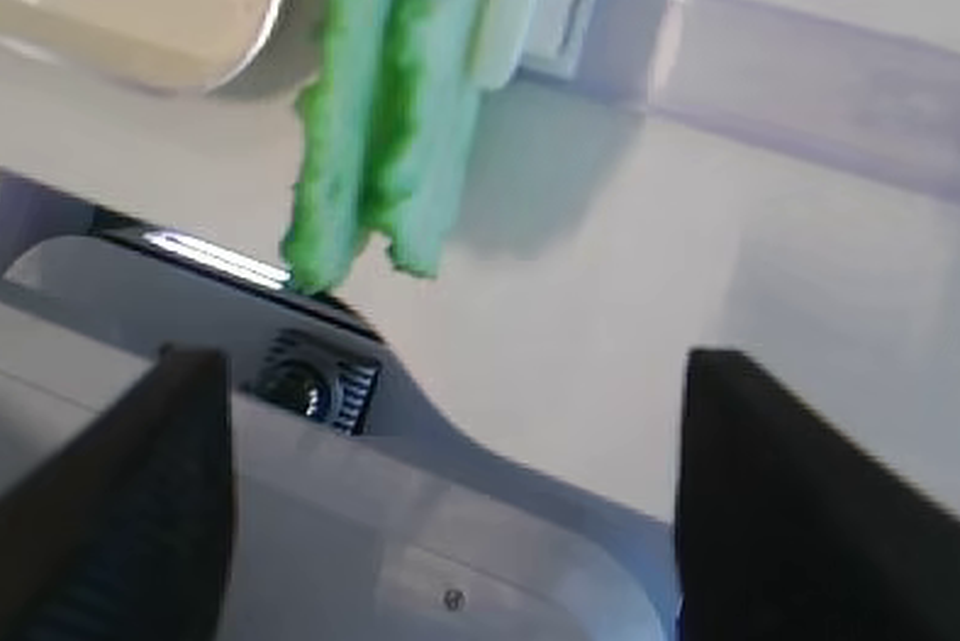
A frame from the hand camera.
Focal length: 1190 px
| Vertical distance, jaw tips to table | 183 mm |
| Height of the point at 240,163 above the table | 0 mm |
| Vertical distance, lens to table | 297 mm |
